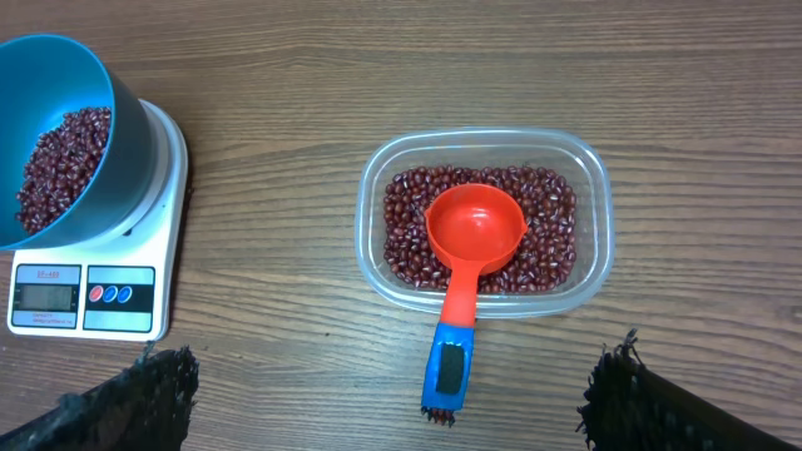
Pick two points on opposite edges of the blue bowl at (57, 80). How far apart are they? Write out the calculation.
Actual size: about 15.0 cm
Opposite edges: (78, 43), (78, 241)
Size in the image = 241 - 43 = 198 px
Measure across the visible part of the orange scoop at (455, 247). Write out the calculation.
Actual size: about 5.5 cm
Opposite edges: (427, 231), (496, 270)
Size in the image = sqrt((496 - 427)^2 + (270 - 231)^2) = 79 px
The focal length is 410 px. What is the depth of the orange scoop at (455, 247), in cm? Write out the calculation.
Depth = focal length * actual size / size in the image = 410 * 5.5 / 79 = 28.5 cm
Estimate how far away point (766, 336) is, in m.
0.281
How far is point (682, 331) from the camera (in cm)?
29.1
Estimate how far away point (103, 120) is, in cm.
35.7
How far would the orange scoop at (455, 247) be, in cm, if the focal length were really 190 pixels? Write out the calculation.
Depth = focal length * actual size / size in the image = 190 * 5.5 / 79 = 13.2 cm
